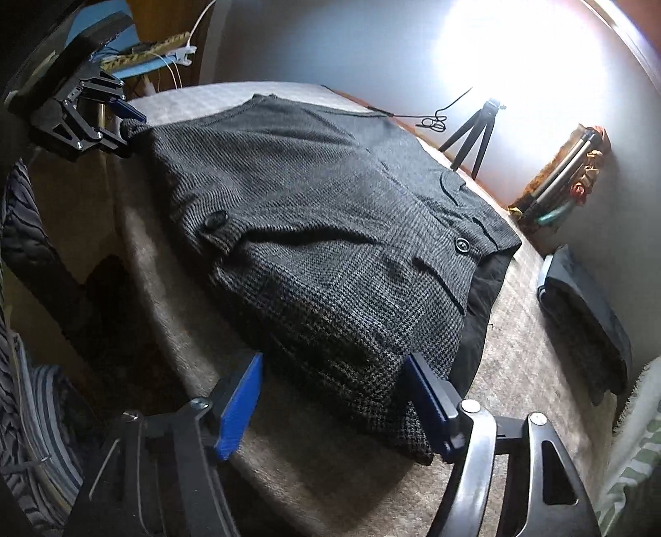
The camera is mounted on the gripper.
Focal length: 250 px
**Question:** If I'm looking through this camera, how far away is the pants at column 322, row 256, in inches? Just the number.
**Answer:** 5.8

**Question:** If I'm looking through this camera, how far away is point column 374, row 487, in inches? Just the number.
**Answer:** 4.0

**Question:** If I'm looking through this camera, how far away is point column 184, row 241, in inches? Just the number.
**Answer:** 5.3

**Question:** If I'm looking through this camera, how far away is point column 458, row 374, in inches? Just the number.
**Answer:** 5.8

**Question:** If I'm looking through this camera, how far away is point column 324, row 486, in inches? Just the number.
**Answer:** 3.8

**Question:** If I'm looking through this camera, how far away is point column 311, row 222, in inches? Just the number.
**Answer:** 6.5

